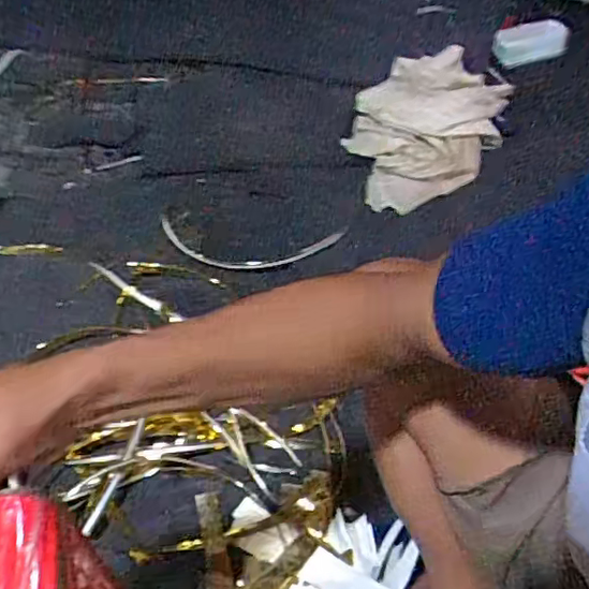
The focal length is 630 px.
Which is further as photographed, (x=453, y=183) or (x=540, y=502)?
(x=453, y=183)

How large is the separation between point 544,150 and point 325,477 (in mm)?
687

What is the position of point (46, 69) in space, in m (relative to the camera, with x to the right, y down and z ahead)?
(-0.566, -0.515, 1.443)

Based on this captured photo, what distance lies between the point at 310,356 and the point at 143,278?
2.048ft

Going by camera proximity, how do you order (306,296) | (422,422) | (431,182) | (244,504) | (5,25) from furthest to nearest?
(5,25) > (431,182) > (244,504) > (422,422) > (306,296)

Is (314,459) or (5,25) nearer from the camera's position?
(314,459)

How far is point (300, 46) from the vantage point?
3.494 ft

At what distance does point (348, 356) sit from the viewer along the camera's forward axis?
0.417 metres

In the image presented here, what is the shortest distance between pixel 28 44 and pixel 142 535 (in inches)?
48.25

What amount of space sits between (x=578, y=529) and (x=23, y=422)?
298 mm

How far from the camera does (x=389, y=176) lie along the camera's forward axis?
1051mm

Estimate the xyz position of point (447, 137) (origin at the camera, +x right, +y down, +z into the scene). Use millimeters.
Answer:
(256, -261, 1048)

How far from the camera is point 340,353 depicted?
415 mm

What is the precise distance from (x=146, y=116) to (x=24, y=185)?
271mm

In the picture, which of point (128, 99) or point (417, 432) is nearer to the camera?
point (417, 432)

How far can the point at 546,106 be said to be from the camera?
1094mm

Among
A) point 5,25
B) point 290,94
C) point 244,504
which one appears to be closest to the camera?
point 244,504

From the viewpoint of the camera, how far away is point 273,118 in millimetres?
1207

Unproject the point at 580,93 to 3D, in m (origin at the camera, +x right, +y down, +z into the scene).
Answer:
(0.511, -0.358, 1.118)

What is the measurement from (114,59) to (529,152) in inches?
34.08

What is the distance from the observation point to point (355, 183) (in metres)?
1.048

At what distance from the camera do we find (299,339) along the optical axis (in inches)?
15.90

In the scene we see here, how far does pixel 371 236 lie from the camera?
105.2cm
